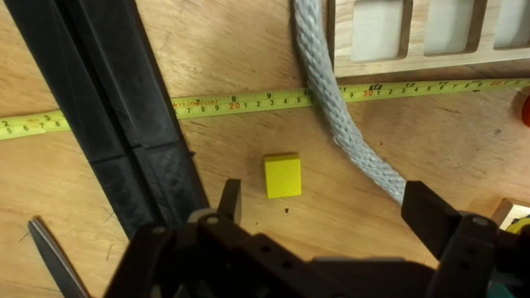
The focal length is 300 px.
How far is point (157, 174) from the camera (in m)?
0.215
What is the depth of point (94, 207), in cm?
23.8
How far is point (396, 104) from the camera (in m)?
0.231
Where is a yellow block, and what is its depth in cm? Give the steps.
Location: (283, 176)
Opposite edges: (281, 153), (284, 197)
Size in the image = √((284 − 281)² + (197 − 153)²) = 44 px
True size ≈ 3.5 cm
Distance from the camera = focal length × true size ÷ size in the image = 300 × 3.5 ÷ 44 = 23.9 cm
